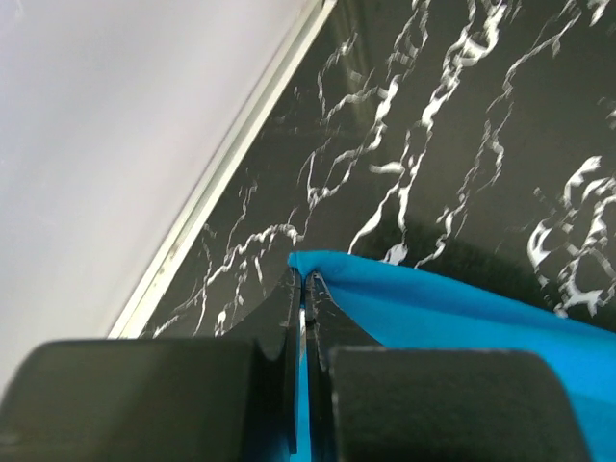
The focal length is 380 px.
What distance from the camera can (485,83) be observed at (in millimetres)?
263

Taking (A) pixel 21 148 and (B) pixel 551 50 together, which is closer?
(A) pixel 21 148

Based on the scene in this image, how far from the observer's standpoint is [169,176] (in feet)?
0.988

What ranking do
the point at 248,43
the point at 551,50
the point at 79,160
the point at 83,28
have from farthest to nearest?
1. the point at 248,43
2. the point at 551,50
3. the point at 79,160
4. the point at 83,28

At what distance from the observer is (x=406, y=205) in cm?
25.8

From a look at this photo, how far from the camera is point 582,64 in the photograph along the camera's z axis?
248mm

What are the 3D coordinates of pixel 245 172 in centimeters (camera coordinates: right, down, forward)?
(-5.0, -4.9, 29.7)

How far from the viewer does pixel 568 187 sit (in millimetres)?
234

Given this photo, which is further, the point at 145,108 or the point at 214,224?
the point at 214,224

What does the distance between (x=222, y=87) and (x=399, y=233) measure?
7.33 inches

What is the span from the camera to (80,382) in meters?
0.033

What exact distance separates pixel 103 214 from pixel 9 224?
58mm

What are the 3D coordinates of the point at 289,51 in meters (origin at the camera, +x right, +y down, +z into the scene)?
(-0.017, -0.154, 0.314)

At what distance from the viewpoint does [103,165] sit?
9.77 inches

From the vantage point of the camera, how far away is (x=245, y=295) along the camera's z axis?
0.274 m

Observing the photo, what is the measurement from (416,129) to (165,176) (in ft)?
0.643

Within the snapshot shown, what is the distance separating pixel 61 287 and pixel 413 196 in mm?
256

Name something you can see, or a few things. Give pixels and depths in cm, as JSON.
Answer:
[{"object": "metal rail", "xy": [221, 178], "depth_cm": 30.2}]
